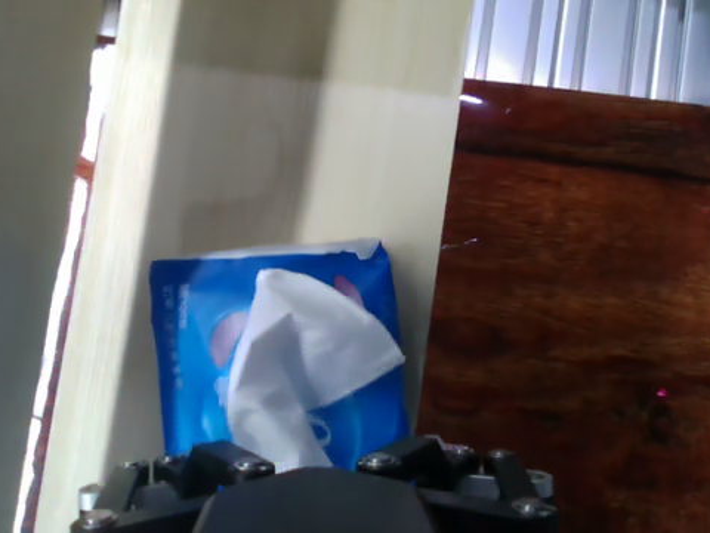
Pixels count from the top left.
1. please estimate depth for the spot at (222, 33)
[cm]
31.0 cm
2. From the spot at (222, 33), how far is the spot at (502, 175) (cm)?
31.0 cm
3. What is the depth separation between the spot at (434, 265) and the spot at (519, 452), the farther of the two (cm)?
24.6 cm
